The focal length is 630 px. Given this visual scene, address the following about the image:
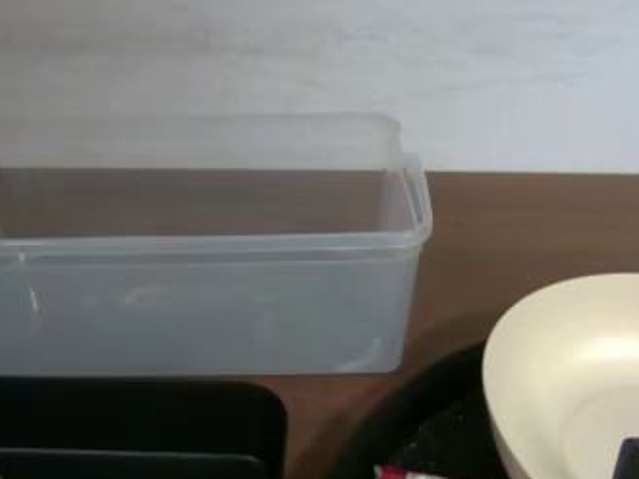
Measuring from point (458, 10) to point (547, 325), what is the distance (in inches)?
12.65

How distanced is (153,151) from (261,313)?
0.668 feet

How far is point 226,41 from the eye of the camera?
56.6cm

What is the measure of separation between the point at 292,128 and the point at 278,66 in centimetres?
15.1

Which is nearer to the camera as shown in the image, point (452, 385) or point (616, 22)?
point (452, 385)

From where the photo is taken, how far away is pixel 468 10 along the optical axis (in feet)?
1.78

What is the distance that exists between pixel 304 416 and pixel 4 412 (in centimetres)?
14.9

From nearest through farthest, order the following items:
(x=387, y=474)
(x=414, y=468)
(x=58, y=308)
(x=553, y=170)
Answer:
(x=387, y=474) → (x=414, y=468) → (x=58, y=308) → (x=553, y=170)

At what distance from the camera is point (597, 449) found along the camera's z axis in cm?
30.7

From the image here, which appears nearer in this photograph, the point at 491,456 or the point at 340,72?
the point at 491,456

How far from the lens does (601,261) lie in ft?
1.55

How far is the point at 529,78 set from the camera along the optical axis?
0.57 meters

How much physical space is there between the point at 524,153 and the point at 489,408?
39.8 centimetres

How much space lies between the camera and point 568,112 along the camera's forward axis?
585mm

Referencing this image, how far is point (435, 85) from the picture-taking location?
0.58m

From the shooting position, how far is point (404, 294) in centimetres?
32.4

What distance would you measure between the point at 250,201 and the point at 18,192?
0.578 ft

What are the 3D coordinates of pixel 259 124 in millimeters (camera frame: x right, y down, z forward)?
(-43, -83, 454)

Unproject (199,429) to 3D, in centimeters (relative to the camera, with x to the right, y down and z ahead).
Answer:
(-5.8, 9.2, 29.9)

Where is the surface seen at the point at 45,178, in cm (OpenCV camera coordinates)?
(-21.0, -4.6, 47.6)

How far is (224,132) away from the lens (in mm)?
458

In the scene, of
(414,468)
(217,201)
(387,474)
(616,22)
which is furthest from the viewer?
(616,22)

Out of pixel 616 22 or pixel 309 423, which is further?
pixel 616 22
